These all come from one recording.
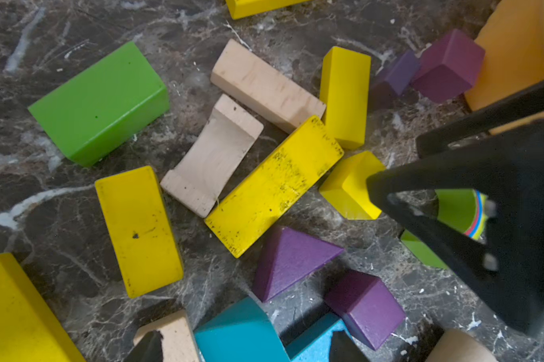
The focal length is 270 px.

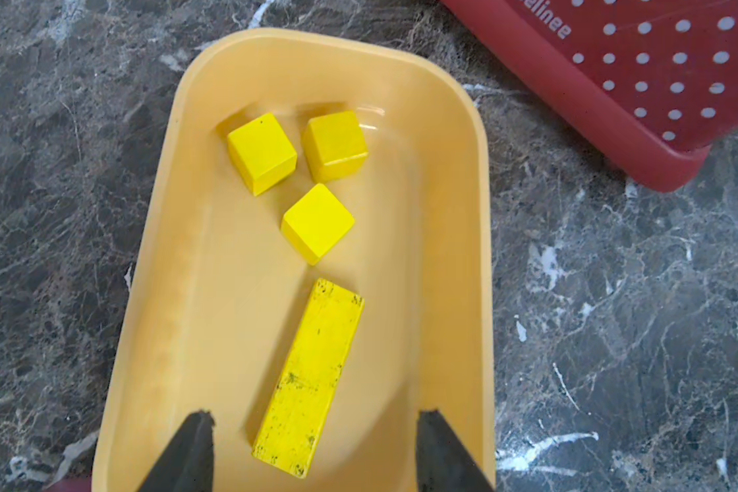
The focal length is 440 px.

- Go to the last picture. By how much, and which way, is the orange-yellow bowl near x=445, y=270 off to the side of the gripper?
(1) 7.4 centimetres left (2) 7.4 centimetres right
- 2
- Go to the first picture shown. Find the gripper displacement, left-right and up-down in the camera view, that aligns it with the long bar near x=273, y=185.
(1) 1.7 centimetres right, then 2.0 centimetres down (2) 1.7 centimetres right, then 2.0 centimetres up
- 2
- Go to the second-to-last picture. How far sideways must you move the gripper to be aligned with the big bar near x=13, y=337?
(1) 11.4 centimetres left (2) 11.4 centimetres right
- 1
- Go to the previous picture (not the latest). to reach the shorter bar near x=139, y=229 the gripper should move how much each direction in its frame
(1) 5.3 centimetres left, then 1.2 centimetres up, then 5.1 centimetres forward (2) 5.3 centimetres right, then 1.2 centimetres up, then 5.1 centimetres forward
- 1
